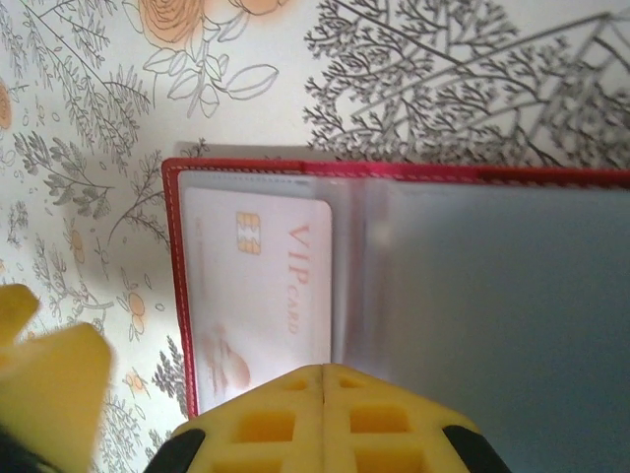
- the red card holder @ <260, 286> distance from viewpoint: 11.1 cm
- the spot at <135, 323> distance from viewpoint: 17.8 cm
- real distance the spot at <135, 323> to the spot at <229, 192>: 10.3 cm
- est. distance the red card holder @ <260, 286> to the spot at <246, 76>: 6.0 cm
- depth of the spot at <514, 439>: 8.3 cm
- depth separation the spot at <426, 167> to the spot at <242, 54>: 2.6 cm
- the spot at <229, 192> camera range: 11.3 cm
